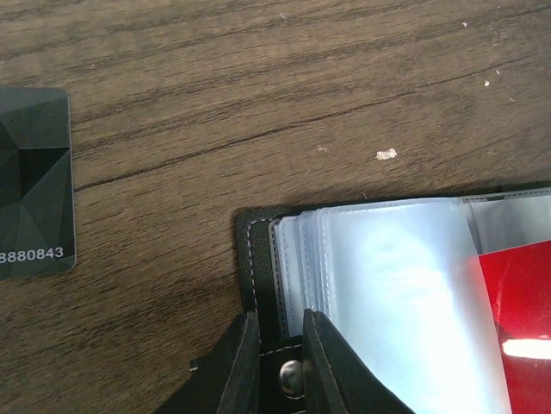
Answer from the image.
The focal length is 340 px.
Reading the image from left to right, which do you come to first, the dark card @ x=37, y=217 or the red credit card @ x=517, y=273?
[1] the dark card [2] the red credit card
Answer:
1
A speaker who always confuses left and right asks for 'the right one' of the red credit card @ x=517, y=273 and the dark card @ x=37, y=217 in this picture. Which do they actually want, the red credit card @ x=517, y=273 or the dark card @ x=37, y=217?
[1] the dark card [2] the red credit card
Answer:
1
